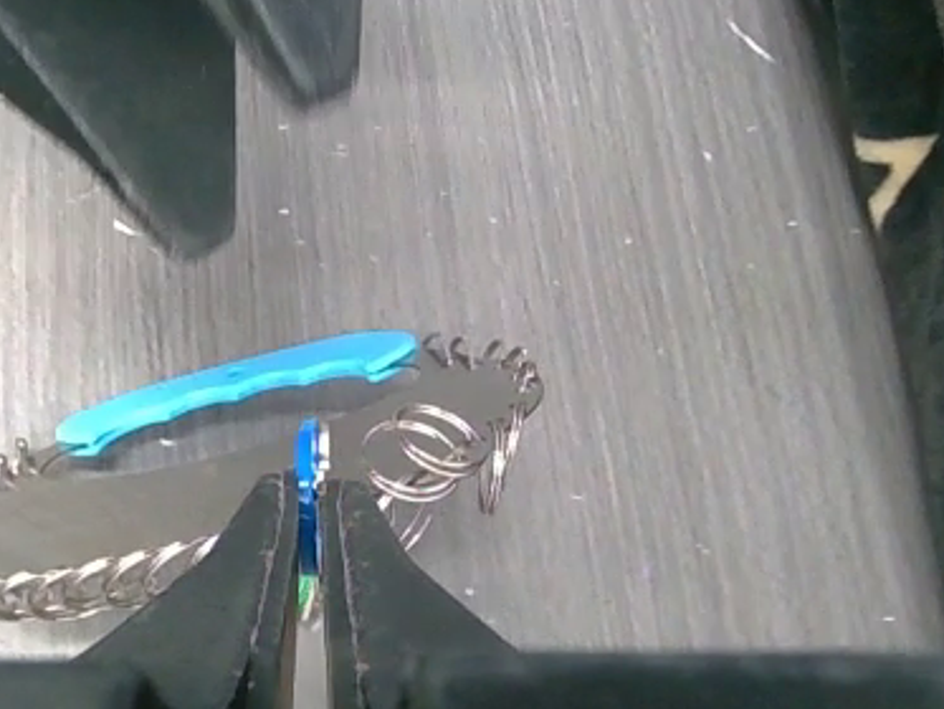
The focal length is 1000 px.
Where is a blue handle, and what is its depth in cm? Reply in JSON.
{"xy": [365, 355], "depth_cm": 33.7}
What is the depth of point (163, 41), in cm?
19.0
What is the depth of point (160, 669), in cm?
7.8
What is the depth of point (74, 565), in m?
0.301
